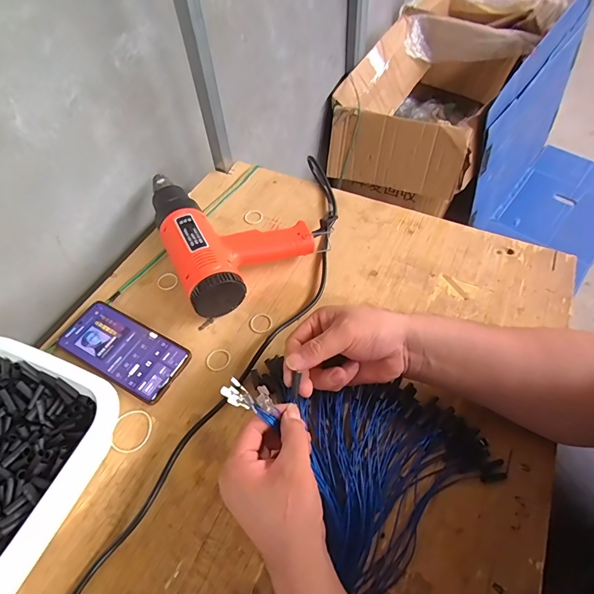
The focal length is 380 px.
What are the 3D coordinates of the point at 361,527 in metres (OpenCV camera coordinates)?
(0.060, 0.215, 0.357)

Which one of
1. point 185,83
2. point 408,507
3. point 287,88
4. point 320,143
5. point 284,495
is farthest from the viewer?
point 320,143

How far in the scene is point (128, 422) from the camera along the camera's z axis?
1.434ft

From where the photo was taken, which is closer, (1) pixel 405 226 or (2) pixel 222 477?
(2) pixel 222 477

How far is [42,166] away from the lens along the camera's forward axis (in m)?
0.48

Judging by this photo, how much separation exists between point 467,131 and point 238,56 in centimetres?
73.7

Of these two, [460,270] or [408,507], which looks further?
[460,270]

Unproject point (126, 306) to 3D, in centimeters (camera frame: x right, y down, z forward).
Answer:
(-23.1, 1.2, 52.1)

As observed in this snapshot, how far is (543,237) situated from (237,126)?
1.35 m

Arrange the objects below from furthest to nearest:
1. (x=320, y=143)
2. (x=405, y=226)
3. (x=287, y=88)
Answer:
(x=320, y=143), (x=287, y=88), (x=405, y=226)

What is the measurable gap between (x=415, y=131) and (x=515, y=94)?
38.5 centimetres

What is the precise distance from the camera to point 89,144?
538 millimetres

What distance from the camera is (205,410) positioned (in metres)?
0.44

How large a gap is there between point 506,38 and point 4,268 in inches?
72.84

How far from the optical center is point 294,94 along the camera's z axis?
106.4 centimetres

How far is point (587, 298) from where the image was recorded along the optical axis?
133.9 centimetres

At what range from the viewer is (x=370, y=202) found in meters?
0.63

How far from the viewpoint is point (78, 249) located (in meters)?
0.57

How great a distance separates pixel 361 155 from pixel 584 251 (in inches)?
38.93

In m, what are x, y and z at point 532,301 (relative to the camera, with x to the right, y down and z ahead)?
(0.311, 0.006, 0.505)

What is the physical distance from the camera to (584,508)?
16.84 inches

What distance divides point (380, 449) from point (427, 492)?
0.191 feet

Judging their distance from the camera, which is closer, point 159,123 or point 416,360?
point 416,360
